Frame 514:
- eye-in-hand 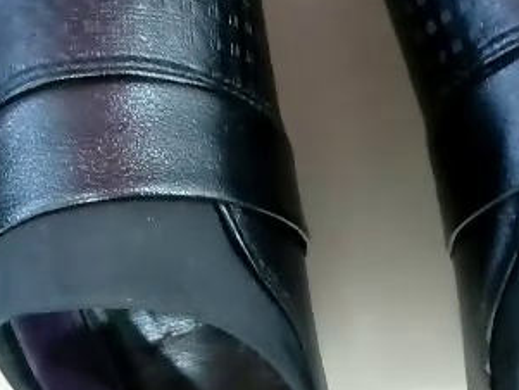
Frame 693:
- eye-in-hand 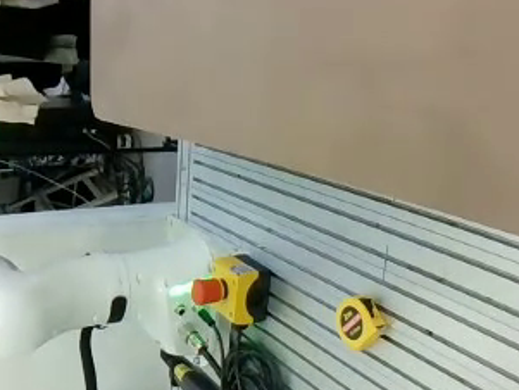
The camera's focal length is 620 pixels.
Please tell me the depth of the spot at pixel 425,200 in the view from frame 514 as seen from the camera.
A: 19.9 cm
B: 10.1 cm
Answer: A
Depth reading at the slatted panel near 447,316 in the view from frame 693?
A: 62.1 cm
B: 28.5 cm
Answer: A
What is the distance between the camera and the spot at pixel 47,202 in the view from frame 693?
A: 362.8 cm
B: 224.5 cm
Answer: A
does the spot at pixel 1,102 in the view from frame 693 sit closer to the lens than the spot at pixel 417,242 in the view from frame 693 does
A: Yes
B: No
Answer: B
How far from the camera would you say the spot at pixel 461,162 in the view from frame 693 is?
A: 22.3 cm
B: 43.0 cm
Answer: B
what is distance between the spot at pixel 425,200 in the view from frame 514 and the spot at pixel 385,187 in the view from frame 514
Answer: 1.4 cm
